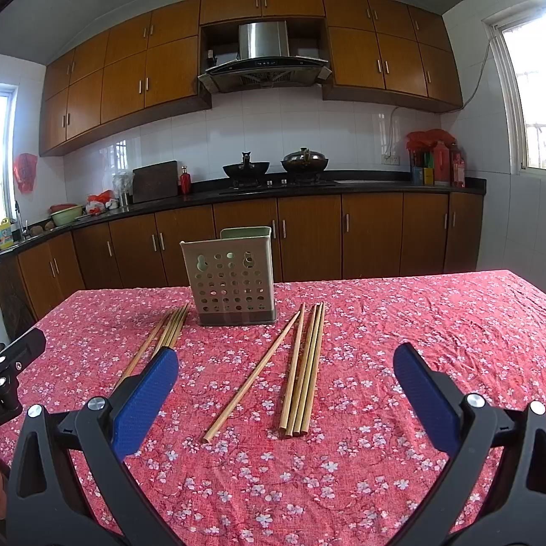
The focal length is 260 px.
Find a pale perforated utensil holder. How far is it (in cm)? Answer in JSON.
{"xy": [229, 271], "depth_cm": 36.9}
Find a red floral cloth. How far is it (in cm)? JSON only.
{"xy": [348, 482], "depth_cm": 15.8}
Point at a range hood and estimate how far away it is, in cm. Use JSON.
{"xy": [264, 63], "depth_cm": 122.0}
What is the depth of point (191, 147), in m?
1.777
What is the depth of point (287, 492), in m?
0.154
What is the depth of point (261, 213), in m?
1.453
